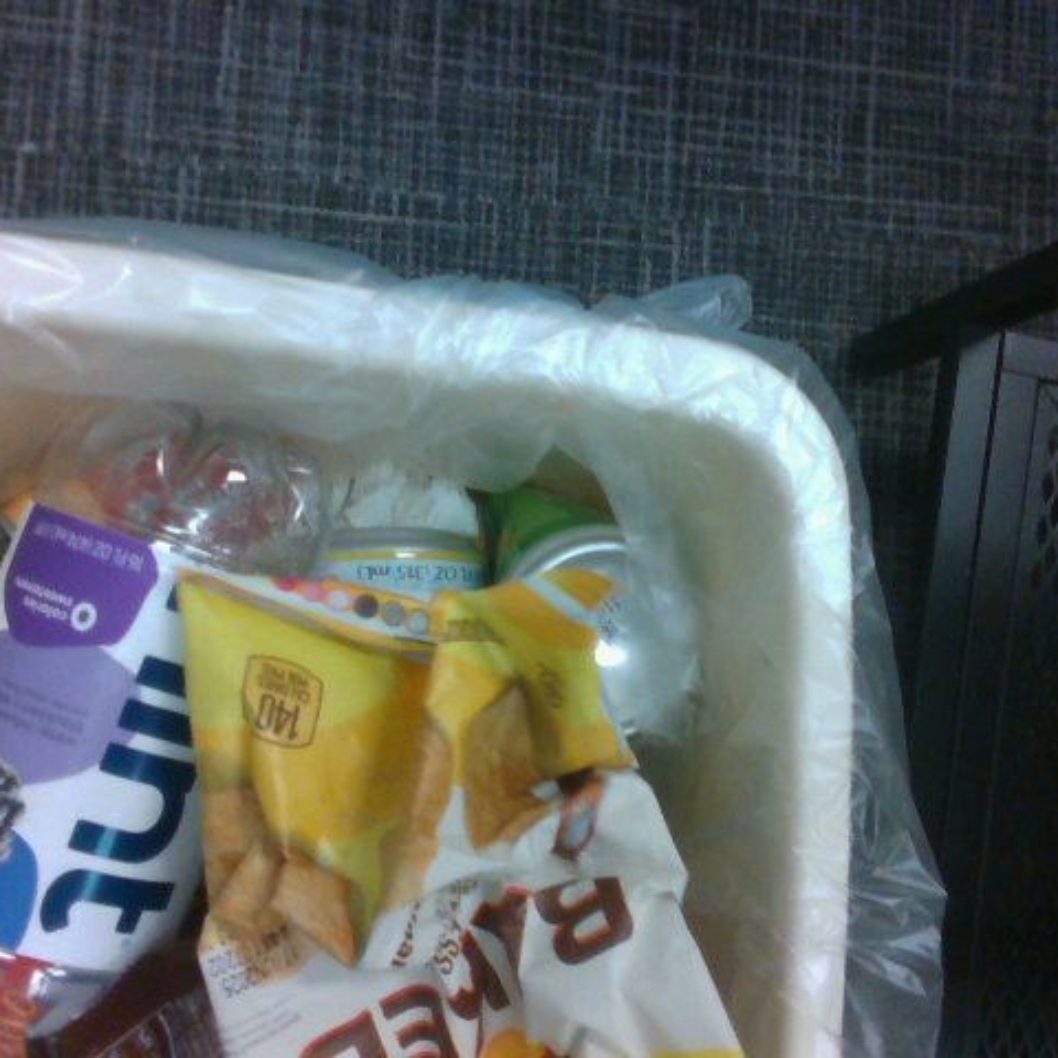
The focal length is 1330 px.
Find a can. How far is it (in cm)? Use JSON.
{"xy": [419, 563], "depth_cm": 37.7}
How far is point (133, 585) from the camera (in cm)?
30.8
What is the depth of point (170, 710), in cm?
31.0
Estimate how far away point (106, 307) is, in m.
0.278
